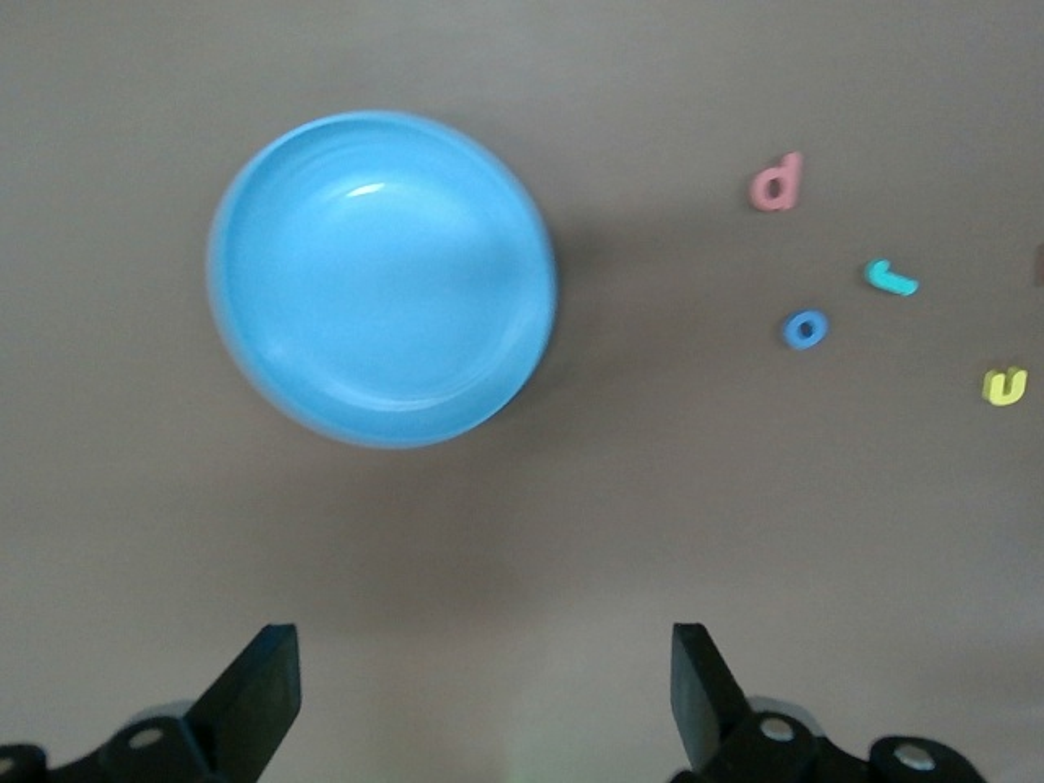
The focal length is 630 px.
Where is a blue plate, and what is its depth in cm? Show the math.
Location: (382, 265)
Edge pixels: (382, 113), (382, 446)
Apparent size = 446 - 113 = 333 px
Physical size ≈ 19.7 cm
Depth = focal length * physical size / apparent size = 630 * 19.7 / 333 = 37.3 cm
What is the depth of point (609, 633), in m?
0.50
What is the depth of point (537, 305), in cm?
37.9
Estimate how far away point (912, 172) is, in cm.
37.6
